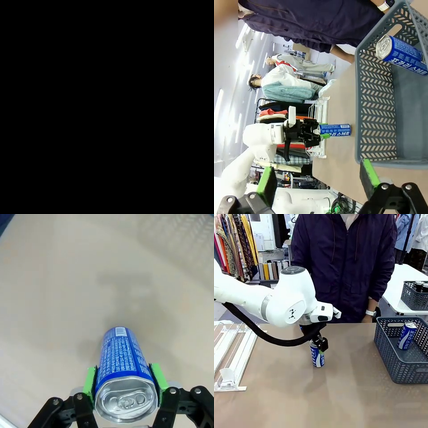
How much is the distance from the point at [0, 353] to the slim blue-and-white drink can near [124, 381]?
Approx. 27.7 cm
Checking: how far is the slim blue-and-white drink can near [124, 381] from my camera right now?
Approx. 10.4 cm
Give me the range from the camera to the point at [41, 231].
Approx. 23.9 cm
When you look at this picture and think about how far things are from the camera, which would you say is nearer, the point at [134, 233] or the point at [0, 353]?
The point at [134, 233]
